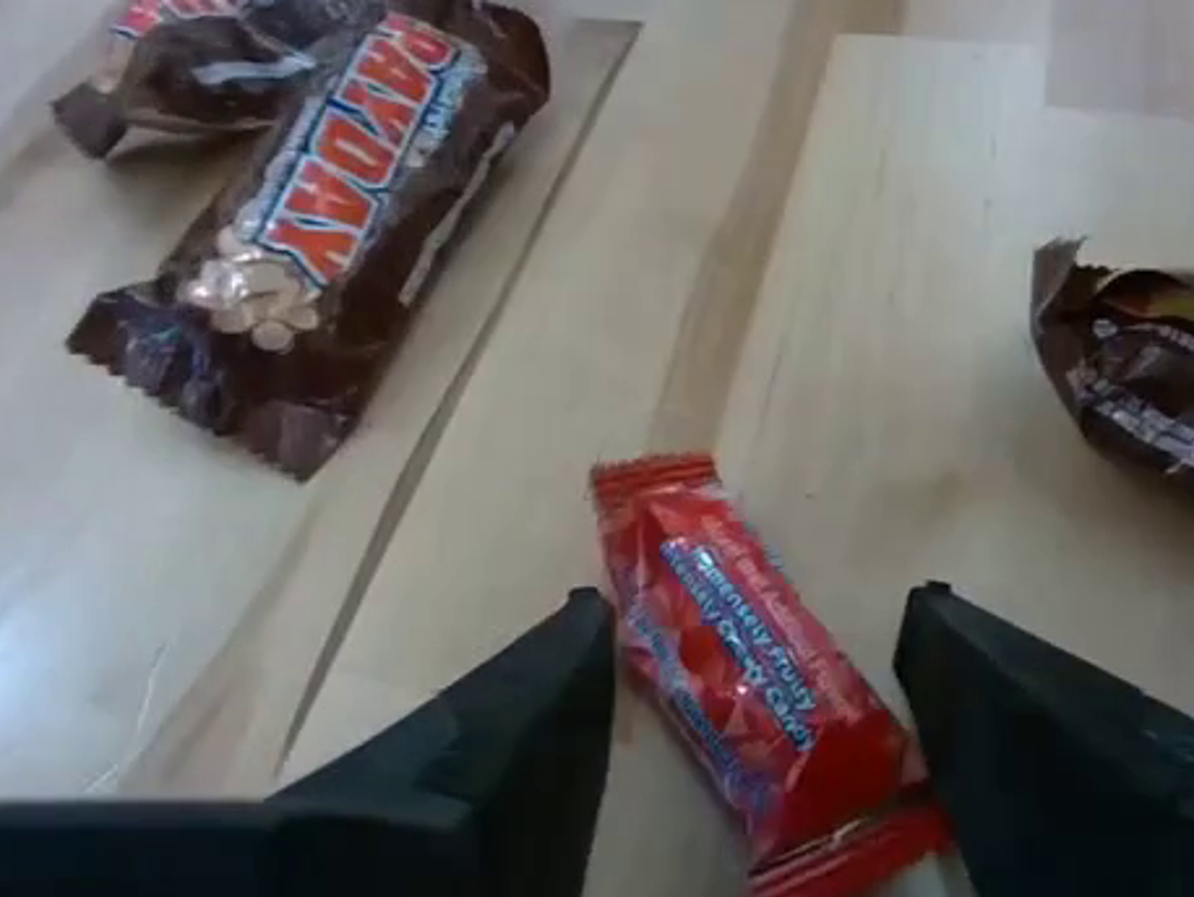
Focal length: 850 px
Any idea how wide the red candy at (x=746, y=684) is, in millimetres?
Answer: 22 mm.
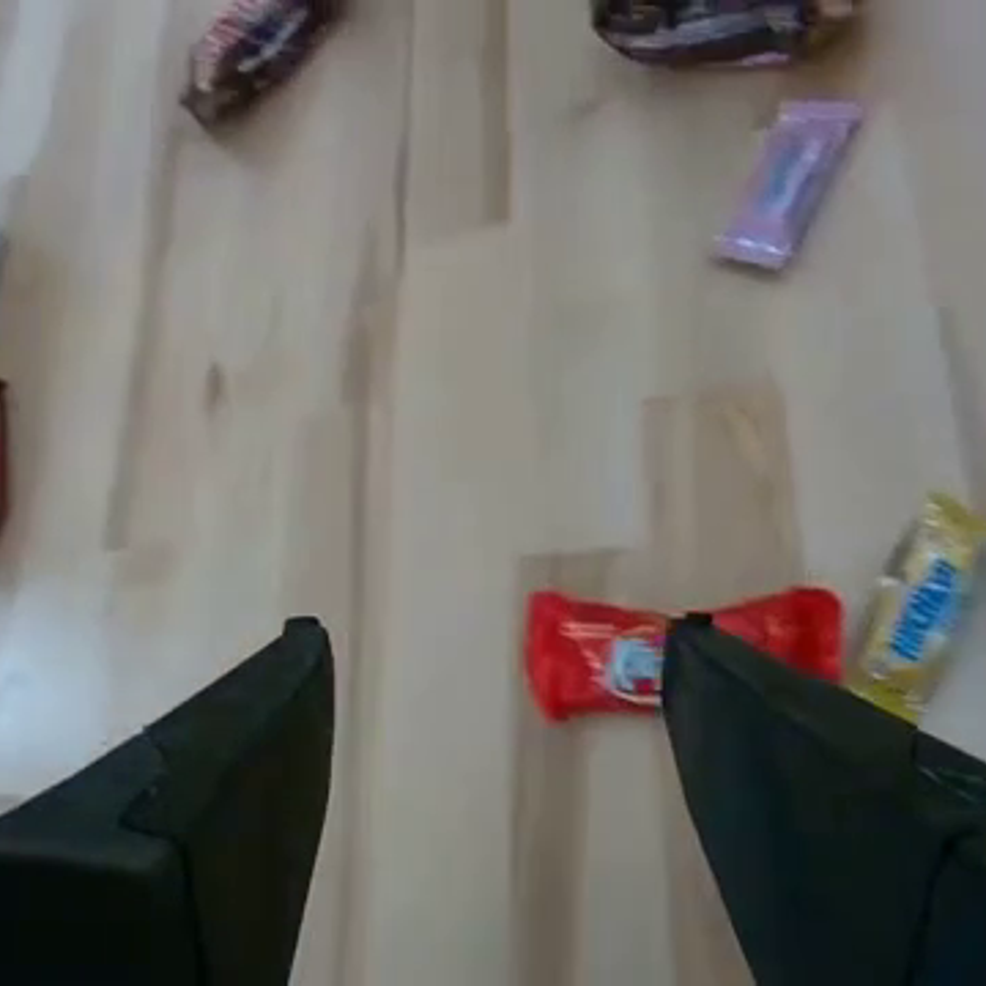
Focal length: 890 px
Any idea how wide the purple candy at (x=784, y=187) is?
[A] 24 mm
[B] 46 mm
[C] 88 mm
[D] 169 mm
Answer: A
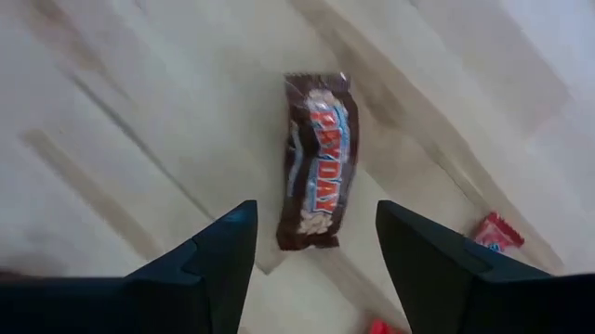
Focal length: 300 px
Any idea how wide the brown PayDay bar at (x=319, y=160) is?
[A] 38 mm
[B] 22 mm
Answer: A
